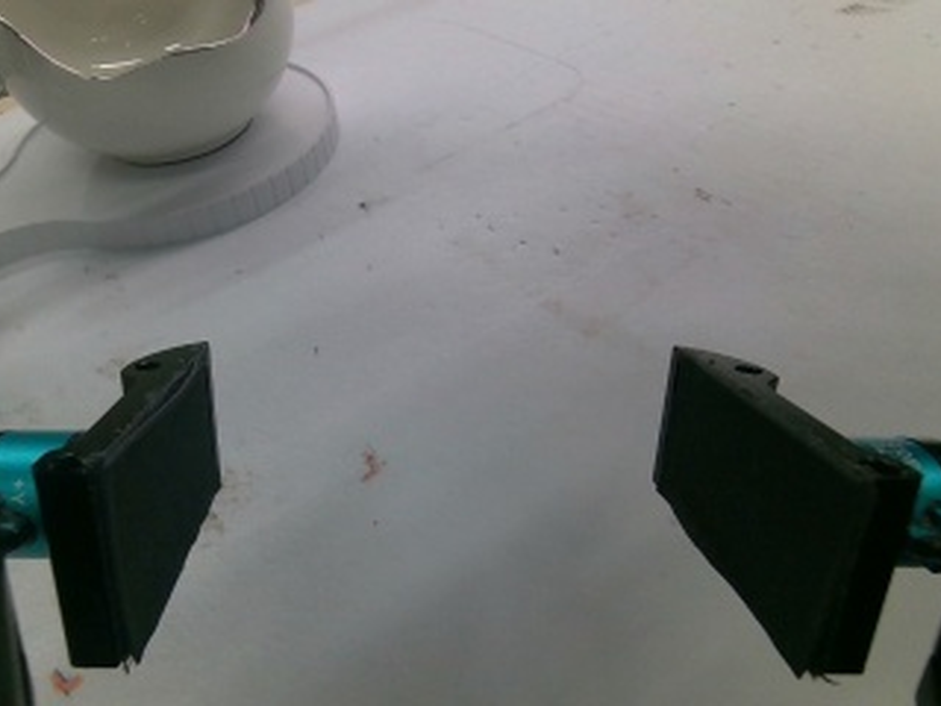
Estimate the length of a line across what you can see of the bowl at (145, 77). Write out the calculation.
Actual size ≈ 11.0 cm
Opposite edges: (7, 82), (274, 82)
Apparent size = 274 - 7 = 267 px
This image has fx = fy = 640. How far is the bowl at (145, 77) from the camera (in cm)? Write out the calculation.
Depth = focal length · actual size / apparent size = 640 · 11.0 / 267 = 26.4 cm
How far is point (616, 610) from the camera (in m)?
0.16
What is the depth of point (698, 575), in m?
0.17
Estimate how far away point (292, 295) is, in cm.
25.5
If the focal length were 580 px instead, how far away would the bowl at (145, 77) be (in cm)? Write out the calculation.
Depth = focal length · actual size / apparent size = 580 · 11.0 / 267 = 23.9 cm
